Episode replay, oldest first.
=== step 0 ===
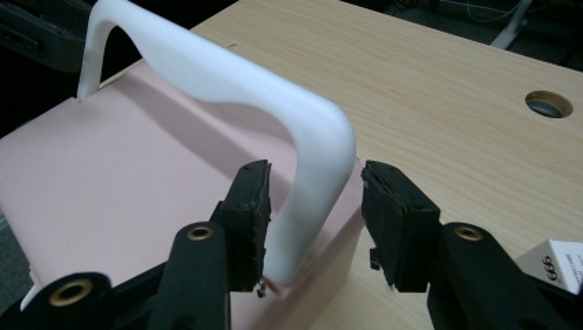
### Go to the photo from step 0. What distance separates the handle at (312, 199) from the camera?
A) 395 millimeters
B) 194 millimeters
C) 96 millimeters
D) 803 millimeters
C

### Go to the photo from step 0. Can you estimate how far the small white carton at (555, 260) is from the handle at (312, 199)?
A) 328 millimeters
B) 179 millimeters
B

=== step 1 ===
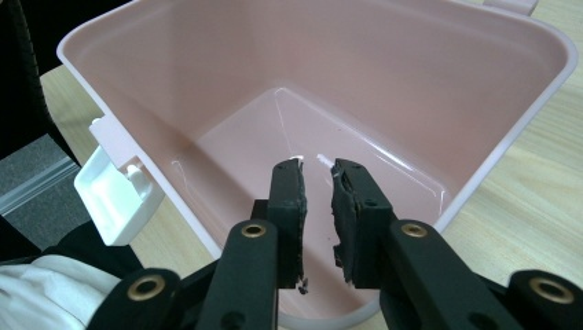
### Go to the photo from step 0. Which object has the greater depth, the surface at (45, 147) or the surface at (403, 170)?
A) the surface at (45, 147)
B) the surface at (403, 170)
B

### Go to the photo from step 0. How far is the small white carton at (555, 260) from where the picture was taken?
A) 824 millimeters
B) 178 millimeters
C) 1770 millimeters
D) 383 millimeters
B

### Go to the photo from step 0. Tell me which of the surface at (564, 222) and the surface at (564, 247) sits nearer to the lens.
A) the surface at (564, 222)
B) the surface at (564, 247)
B

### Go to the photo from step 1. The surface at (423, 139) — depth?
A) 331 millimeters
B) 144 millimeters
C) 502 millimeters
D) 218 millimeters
D

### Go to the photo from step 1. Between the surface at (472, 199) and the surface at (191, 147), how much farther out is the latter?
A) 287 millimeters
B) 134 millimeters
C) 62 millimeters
C

